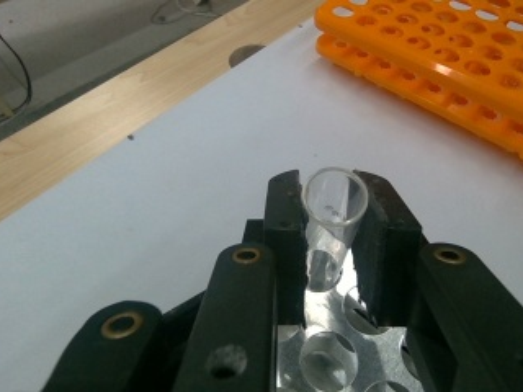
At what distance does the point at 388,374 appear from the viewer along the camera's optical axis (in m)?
0.09

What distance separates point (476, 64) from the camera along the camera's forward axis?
23.3cm

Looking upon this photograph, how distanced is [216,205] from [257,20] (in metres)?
0.26

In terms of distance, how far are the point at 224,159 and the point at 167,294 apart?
0.10 metres

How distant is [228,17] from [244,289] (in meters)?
0.41

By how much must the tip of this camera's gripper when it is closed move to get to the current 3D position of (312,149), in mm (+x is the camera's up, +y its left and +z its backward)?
(37, -20, -152)

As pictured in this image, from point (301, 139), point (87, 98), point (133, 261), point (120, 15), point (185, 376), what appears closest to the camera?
point (185, 376)

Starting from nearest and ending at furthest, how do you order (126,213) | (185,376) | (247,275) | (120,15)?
(185,376) → (247,275) → (126,213) → (120,15)

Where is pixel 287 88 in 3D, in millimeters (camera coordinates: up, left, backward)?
(91, -22, -302)

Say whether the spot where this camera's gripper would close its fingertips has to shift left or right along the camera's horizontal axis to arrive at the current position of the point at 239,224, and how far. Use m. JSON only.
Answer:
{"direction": "left", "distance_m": 0.032}

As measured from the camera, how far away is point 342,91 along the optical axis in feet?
0.97

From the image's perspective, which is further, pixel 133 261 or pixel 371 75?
pixel 371 75

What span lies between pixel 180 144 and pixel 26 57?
1.68 metres

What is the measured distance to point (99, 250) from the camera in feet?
0.75

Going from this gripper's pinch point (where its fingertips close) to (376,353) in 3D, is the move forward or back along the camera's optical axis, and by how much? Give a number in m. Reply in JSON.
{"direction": "back", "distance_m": 0.019}

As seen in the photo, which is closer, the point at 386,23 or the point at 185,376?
the point at 185,376

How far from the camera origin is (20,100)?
4.613 feet

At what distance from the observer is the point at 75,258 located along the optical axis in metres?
0.23

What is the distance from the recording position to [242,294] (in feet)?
0.20

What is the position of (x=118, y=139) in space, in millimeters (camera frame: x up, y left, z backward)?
(48, 120, -310)

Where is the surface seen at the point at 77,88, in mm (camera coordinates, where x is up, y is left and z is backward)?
(417, 710, -1431)

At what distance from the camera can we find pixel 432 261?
0.07 metres

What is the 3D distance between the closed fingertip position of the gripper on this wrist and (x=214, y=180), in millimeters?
152

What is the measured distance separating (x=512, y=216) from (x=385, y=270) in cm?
19.4

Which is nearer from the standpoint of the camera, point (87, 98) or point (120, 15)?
point (87, 98)

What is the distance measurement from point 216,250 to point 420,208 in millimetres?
136

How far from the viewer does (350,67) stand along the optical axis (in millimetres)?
289
